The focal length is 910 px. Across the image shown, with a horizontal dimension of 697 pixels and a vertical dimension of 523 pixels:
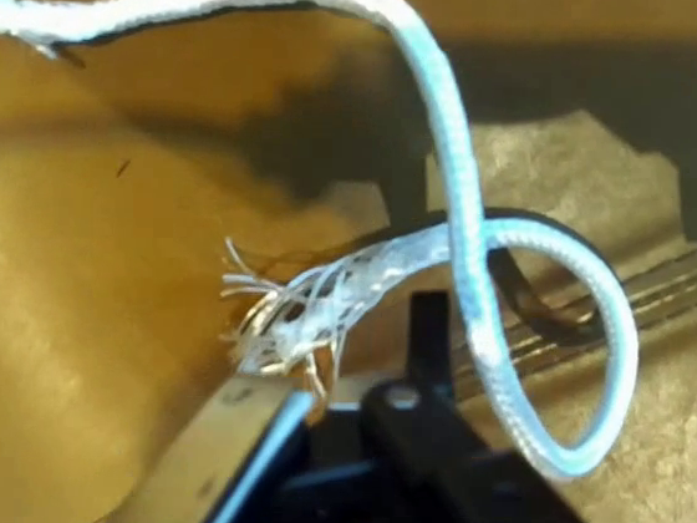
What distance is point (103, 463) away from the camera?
0.212m

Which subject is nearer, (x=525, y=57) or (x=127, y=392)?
(x=525, y=57)

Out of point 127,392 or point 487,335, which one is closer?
point 487,335

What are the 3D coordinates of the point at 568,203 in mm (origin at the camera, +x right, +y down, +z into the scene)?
(46, -12, 186)

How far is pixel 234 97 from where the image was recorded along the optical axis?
185 mm

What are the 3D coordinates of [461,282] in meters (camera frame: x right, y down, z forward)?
(0.022, 0.004, 0.174)

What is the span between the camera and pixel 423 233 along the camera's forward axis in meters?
0.188

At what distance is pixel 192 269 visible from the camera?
7.78 inches

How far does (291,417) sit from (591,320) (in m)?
0.097

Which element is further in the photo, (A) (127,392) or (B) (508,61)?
(A) (127,392)

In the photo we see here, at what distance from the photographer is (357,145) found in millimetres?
186

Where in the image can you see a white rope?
(454,136)

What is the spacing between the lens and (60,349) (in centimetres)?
20.6

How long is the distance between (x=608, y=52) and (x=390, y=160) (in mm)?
48

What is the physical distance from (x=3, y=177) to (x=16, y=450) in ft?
0.200

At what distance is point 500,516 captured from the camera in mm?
92

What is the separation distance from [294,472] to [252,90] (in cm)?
9.2

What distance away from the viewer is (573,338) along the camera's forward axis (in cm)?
19.6
